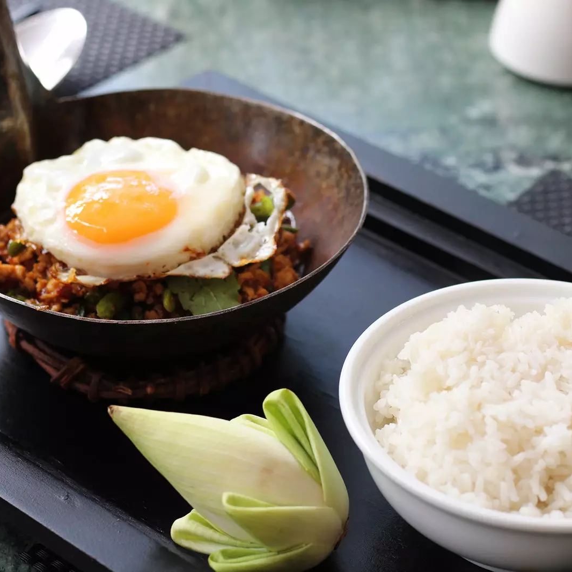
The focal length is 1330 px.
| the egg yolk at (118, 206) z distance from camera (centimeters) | 49.3 |
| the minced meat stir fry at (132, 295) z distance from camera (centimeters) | 49.1 |
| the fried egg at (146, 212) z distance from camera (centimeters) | 49.1 |
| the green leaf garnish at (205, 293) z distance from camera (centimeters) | 48.4 |
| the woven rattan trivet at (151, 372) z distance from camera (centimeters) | 49.1 |
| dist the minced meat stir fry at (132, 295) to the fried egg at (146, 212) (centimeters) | 3.1 |
